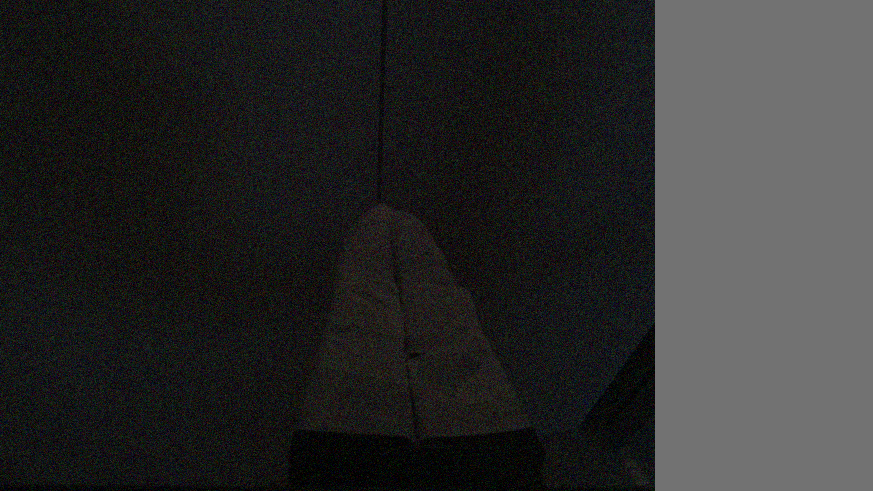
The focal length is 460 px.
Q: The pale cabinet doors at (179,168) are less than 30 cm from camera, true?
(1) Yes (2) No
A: 2
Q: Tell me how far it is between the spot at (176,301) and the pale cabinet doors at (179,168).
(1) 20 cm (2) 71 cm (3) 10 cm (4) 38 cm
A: 1
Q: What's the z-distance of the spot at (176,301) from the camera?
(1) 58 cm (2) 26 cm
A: 1
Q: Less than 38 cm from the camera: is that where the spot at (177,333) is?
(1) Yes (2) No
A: 2
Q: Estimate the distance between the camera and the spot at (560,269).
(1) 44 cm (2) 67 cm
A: 2
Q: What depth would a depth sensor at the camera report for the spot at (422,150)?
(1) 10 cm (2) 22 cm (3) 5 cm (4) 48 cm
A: 4
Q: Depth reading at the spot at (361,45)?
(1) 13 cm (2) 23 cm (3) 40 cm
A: 3
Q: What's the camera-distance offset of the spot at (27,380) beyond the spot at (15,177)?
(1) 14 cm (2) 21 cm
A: 2
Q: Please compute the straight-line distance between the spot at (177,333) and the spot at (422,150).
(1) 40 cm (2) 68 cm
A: 1
